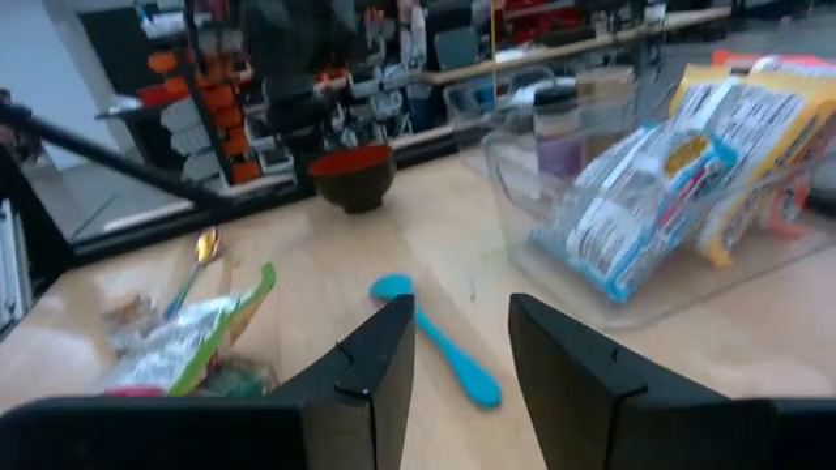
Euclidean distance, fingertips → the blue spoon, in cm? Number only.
25.5
